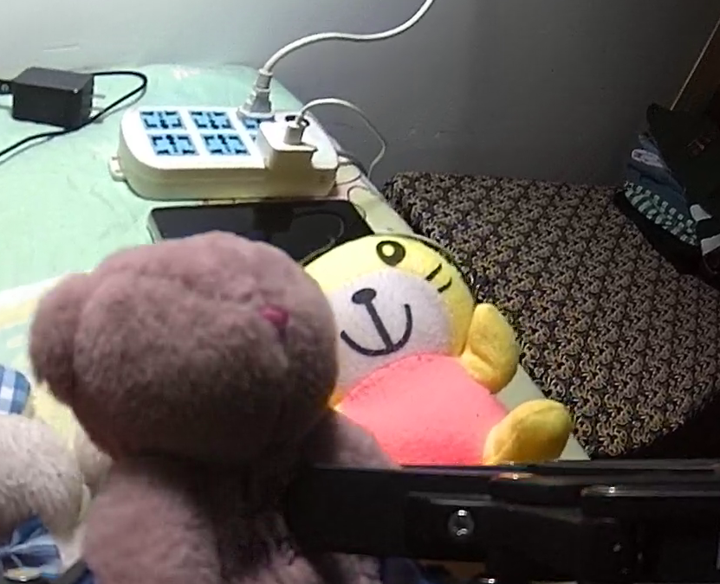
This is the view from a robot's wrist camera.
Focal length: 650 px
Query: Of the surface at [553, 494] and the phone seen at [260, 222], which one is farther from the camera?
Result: The phone seen at [260, 222]
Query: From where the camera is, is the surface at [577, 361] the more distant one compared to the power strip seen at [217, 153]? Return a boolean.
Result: True
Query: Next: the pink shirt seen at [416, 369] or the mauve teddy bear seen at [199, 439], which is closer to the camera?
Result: The mauve teddy bear
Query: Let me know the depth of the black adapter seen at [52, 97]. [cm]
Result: ~48.8 cm
